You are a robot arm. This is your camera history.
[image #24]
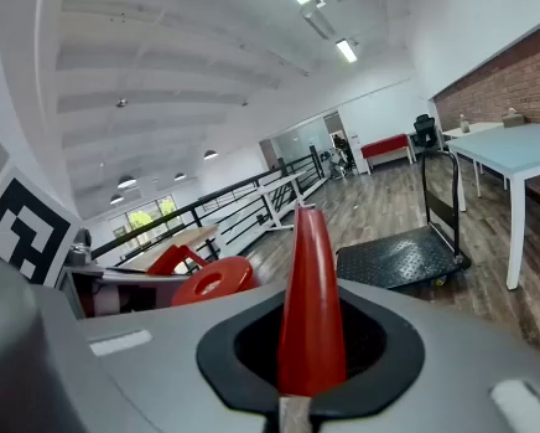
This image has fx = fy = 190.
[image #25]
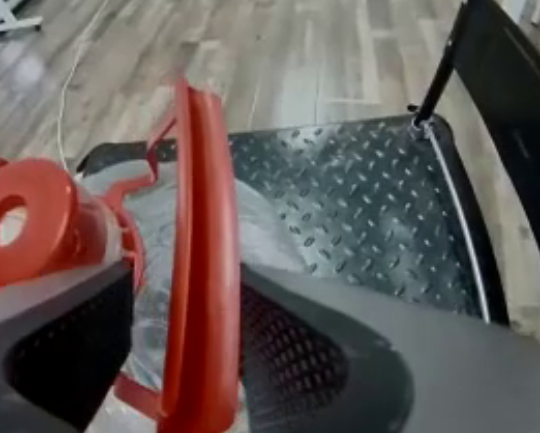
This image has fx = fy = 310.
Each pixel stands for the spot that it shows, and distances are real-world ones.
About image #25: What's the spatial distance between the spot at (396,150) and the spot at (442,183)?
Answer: roughly 0.07 m
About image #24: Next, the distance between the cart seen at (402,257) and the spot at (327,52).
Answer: roughly 3.24 m
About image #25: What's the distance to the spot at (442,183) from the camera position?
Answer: roughly 0.40 m
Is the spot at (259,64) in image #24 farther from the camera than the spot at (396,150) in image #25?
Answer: yep
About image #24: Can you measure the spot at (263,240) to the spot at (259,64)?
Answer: roughly 2.67 m
